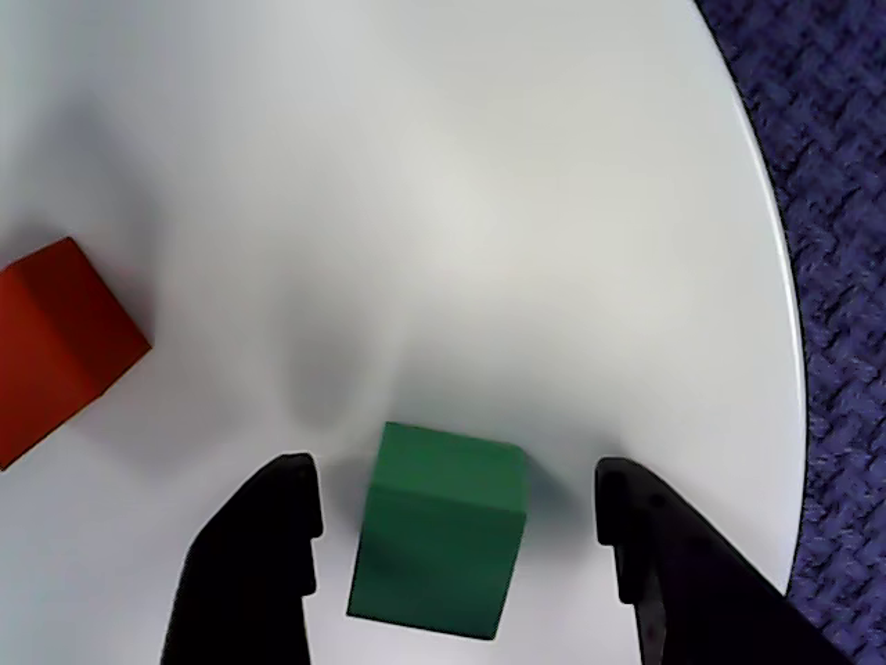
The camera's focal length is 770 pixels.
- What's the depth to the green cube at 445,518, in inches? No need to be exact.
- 4 inches
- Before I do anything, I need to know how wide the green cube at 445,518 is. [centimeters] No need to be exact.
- 2 centimeters
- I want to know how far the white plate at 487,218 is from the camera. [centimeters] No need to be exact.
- 10 centimeters
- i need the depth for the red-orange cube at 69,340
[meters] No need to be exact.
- 0.08 meters
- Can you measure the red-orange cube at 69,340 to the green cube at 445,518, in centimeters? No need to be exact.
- 6 centimeters
